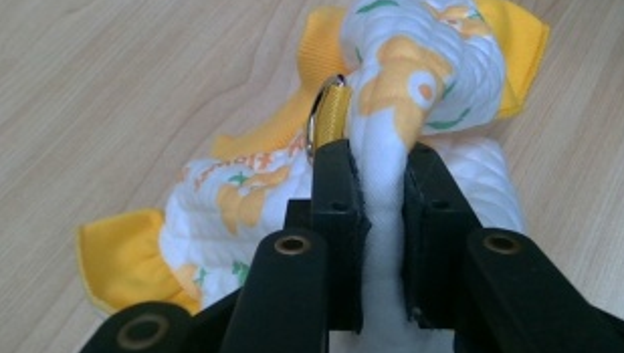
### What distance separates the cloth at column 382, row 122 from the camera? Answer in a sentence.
Relative to the camera, the cloth at column 382, row 122 sits at a depth of 98 mm.

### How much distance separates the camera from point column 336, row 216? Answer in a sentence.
In camera coordinates, point column 336, row 216 has a depth of 79 mm.

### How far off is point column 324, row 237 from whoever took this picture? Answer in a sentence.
Measured from the camera, point column 324, row 237 is 79 mm away.

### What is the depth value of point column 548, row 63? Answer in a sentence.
The distance from the camera to point column 548, row 63 is 235 mm.

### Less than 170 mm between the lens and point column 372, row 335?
yes

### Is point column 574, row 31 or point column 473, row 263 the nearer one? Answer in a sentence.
Looking at point column 574, row 31 and point column 473, row 263, what sits nearer the lens is point column 473, row 263.

